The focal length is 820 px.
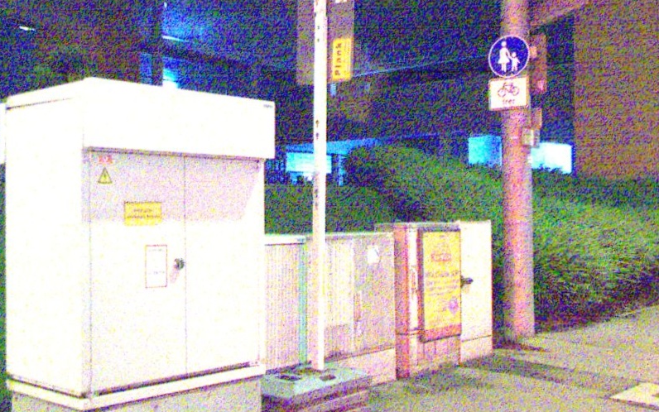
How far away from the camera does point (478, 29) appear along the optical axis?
164ft

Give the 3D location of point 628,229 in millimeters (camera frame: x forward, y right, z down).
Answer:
(11911, 3895, 301)

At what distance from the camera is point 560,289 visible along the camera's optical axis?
31.8 ft

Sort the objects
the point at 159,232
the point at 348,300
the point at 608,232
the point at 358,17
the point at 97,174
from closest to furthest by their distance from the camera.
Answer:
the point at 97,174, the point at 159,232, the point at 358,17, the point at 348,300, the point at 608,232

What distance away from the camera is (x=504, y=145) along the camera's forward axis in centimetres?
7048

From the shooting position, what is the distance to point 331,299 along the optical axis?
5.90m

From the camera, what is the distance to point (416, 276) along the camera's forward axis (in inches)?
267

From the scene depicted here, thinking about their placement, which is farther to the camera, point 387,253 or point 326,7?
point 387,253

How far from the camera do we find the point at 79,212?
3753 mm

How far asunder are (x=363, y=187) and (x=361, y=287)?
10082mm

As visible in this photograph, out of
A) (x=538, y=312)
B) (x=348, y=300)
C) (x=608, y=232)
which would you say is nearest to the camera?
(x=348, y=300)

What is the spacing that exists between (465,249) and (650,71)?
21.5 metres

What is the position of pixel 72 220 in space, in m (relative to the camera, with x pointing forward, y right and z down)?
(3.79, -1.23, 0.07)

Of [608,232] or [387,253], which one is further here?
[608,232]

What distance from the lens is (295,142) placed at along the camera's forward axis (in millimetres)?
58028

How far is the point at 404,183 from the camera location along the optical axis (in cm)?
1403

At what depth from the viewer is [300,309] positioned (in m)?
5.58

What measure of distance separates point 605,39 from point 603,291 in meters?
18.0

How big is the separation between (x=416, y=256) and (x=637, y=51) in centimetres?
2243

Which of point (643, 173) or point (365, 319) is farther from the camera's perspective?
point (643, 173)

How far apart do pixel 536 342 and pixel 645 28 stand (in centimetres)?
2092

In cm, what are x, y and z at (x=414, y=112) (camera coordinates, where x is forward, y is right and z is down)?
(4825, 459, -512)

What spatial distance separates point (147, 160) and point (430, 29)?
4675 centimetres
